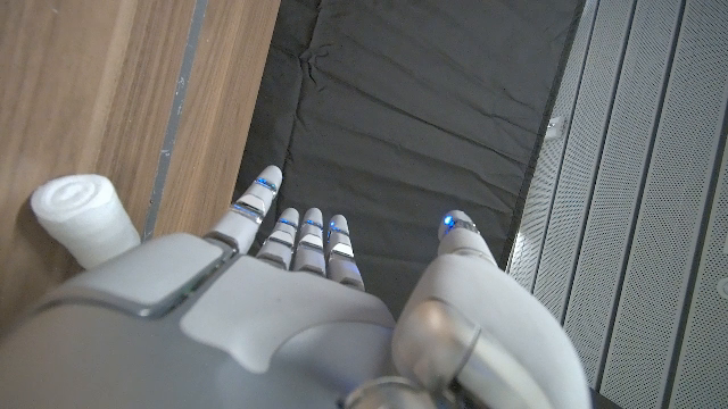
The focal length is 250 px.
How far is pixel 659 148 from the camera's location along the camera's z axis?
1.061 m

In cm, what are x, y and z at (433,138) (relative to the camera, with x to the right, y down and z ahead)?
(21.4, -19.3, 72.2)

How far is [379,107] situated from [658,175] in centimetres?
125.4

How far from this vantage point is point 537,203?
5.022 ft

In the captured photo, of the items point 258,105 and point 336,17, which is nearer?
point 258,105

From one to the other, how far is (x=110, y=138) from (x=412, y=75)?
2.219 feet

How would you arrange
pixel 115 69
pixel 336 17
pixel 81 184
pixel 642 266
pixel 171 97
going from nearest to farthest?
pixel 81 184 → pixel 115 69 → pixel 171 97 → pixel 336 17 → pixel 642 266

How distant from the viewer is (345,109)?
63.0cm

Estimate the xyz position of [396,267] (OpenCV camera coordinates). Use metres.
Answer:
(0.107, 0.152, 0.725)

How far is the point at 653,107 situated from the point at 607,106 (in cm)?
18.5

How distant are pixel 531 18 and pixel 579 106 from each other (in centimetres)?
93.6

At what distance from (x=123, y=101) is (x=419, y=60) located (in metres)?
0.690

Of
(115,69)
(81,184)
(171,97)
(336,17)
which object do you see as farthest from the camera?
(336,17)

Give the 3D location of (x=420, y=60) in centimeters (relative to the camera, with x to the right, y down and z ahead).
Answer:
(16.9, -38.2, 69.4)

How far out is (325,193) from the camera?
631 millimetres

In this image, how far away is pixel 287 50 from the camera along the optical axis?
56.9 cm

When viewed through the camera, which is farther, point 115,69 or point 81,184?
point 115,69

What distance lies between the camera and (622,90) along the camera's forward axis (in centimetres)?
121.9

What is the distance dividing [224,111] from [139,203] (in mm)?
178

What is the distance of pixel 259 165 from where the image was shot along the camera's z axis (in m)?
0.566

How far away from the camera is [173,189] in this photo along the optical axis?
0.861ft

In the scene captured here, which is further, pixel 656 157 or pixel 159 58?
pixel 656 157

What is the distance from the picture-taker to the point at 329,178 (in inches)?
24.83
